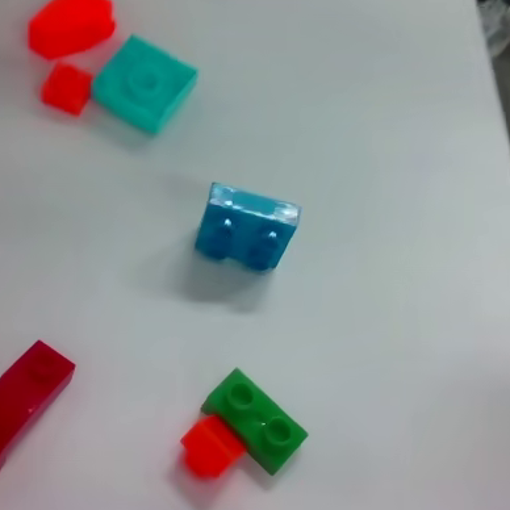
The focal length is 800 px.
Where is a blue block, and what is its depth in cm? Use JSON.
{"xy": [247, 229], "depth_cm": 27.4}
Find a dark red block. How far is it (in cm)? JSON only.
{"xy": [3, 418], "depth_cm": 23.9}
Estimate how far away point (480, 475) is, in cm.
26.7
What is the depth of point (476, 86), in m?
0.362
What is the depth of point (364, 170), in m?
0.326
